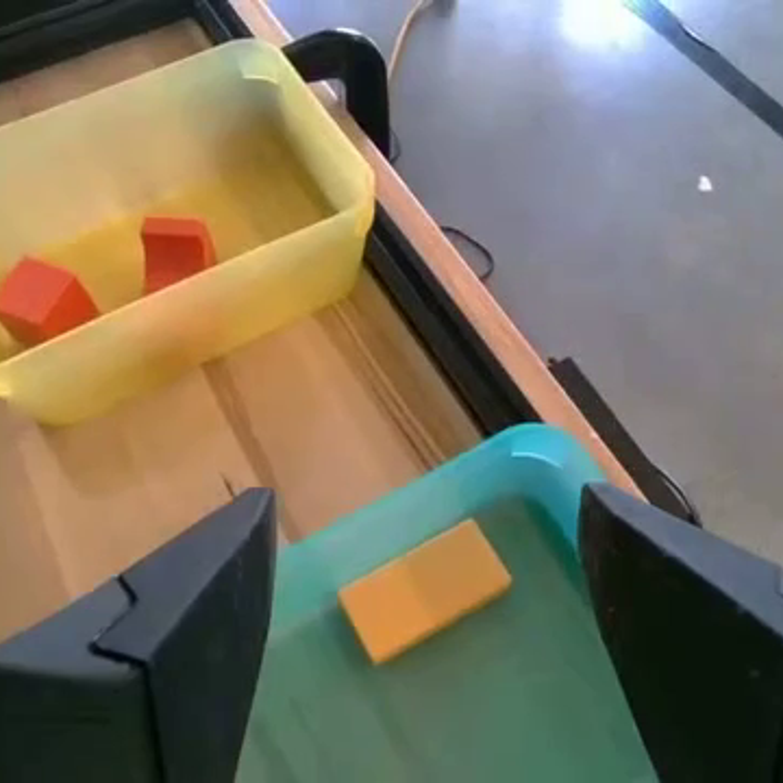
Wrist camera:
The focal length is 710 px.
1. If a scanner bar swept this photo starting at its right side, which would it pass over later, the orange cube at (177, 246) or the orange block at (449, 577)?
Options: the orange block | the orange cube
the orange cube
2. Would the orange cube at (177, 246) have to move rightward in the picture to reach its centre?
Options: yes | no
yes
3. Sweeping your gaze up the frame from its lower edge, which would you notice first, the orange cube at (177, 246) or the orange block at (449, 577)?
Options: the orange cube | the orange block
the orange block
